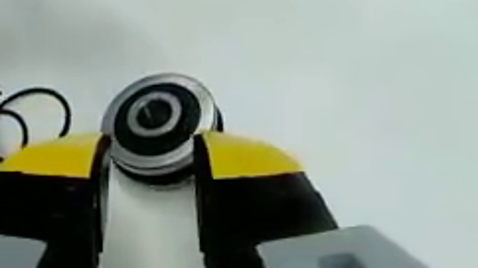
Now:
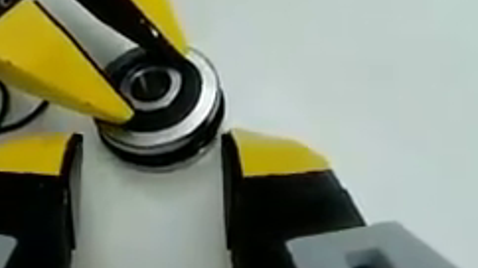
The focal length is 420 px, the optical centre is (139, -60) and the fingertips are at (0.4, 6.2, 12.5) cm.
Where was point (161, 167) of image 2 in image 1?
[169, 185]
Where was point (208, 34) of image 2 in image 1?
[203, 58]
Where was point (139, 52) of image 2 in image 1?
[143, 83]
